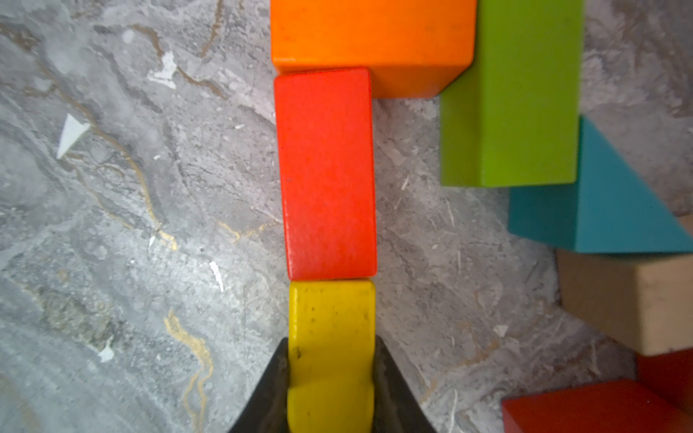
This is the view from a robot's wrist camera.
1. Not the pixel distance, the real one: how far is the point at x=414, y=308 from the point at x=275, y=299 (cm)? No need to be exact. Format: JSON
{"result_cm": 6}
2. Is the point at x=408, y=81 further away from the camera than the point at x=414, y=308? Format: JSON
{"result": false}
3. Verify: the point at x=487, y=51 has smaller depth from the camera than the point at x=380, y=142. Format: JSON
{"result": true}
4. Tell me the distance from the camera to the point at x=275, y=299. Give it in cm. No need to be exact. Format: JSON
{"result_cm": 11}
5. What's the range from the camera to the point at x=201, y=154 (cm)? No need to be exact. Format: JSON
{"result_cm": 10}
6. Find the distance between the point at x=592, y=85 and the camera. Give it in cm. No need to be exact. Format: JSON
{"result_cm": 10}
